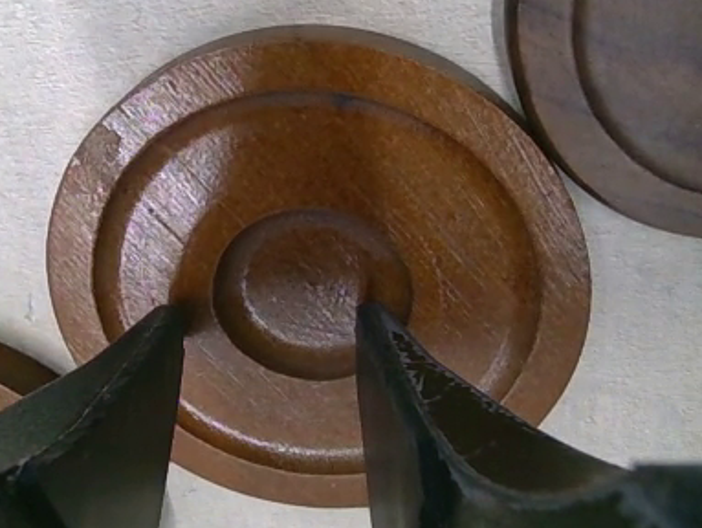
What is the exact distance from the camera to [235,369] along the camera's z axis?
0.154 meters

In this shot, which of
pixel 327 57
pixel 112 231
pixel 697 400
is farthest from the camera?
pixel 697 400

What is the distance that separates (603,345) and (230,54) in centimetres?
9.8

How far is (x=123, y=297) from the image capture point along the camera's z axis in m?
0.147

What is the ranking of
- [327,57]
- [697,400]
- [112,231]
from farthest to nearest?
[697,400] → [112,231] → [327,57]

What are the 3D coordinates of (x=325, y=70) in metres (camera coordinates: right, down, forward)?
(-0.004, -0.033, 0.120)

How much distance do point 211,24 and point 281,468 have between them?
9.8cm

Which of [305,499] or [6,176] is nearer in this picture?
[6,176]

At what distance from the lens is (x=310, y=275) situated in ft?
0.469

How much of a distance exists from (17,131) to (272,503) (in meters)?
0.110

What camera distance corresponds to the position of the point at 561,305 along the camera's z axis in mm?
141

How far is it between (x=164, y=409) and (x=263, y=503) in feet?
0.241

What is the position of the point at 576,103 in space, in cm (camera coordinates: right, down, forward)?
(3.9, -2.8, 12.4)

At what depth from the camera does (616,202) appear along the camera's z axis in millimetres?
136

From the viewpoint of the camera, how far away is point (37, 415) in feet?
0.285

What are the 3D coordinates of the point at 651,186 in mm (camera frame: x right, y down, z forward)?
(56, -15, 134)

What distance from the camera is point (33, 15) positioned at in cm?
12.5

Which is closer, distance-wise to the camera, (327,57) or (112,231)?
(327,57)

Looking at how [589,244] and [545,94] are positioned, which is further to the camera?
[589,244]

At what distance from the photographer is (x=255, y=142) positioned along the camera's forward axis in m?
0.128

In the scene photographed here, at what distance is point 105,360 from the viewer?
10.8 centimetres

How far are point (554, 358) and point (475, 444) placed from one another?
0.072m
